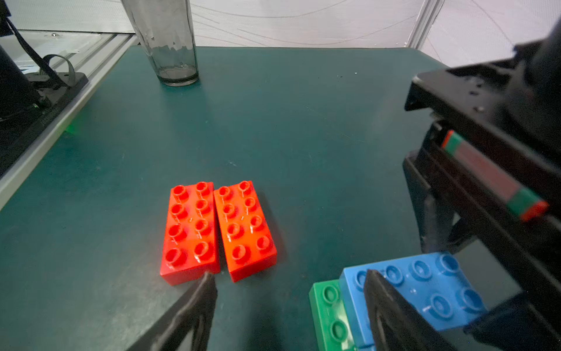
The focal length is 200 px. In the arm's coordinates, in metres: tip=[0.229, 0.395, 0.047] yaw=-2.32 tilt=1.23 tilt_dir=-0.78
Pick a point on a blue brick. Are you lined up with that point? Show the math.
Blue brick: at (427, 277)
Spot straight below the gripper: (276, 308)
Offset right in the picture: about 0.081 m
Offset up in the picture: about 0.008 m
Picture right, in the arm's axes = (cos(yaw), sin(yaw)) = (cos(-2.32), sin(-2.32)) = (-0.681, -0.732)
Picture up, in the arm's axes = (-sin(yaw), cos(yaw)) = (0.732, -0.681)
Move = offset right * picture right + offset up * picture up = 0.081 * (-0.681, -0.732) + 0.008 * (0.732, -0.681) = (-0.049, -0.065) m
New position = tip + move = (0.229, 0.395) + (-0.049, -0.065) = (0.180, 0.330) m
Length of the move = sqrt((-0.049)^2 + (-0.065)^2) = 0.081 m
Lined up (within 0.02 m)? 0.081 >= 0.02, so no
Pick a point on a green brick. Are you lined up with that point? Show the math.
Green brick: at (334, 335)
Spot straight below the gripper: (276, 308)
Offset right in the picture: about 0.028 m
Offset up in the picture: about -0.014 m
Picture right, in the arm's axes = (cos(yaw), sin(yaw)) = (cos(-2.32), sin(-2.32)) = (-0.681, -0.732)
Picture up, in the arm's axes = (-sin(yaw), cos(yaw)) = (0.732, -0.681)
Move = offset right * picture right + offset up * picture up = 0.028 * (-0.681, -0.732) + (-0.014) * (0.732, -0.681) = (-0.029, -0.011) m
New position = tip + move = (0.229, 0.395) + (-0.029, -0.011) = (0.200, 0.384) m
Length of the move = sqrt((-0.029)^2 + (-0.011)^2) = 0.031 m
Lined up (within 0.02 m)? 0.031 >= 0.02, so no
